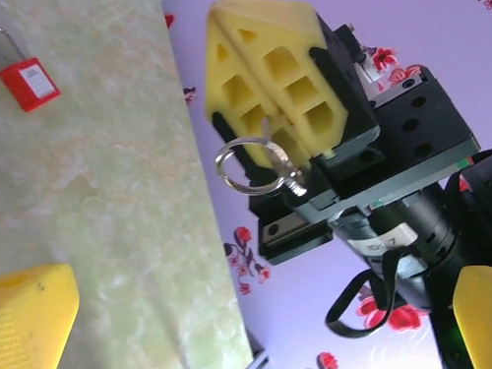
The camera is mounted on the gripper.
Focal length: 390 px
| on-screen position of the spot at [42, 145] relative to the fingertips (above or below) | above |
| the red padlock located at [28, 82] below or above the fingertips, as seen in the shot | above |
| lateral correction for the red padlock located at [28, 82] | left |
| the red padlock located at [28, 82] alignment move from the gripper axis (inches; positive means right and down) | -9.3, 2.4 |
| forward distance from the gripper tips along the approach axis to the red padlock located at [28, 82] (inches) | 11.2 |
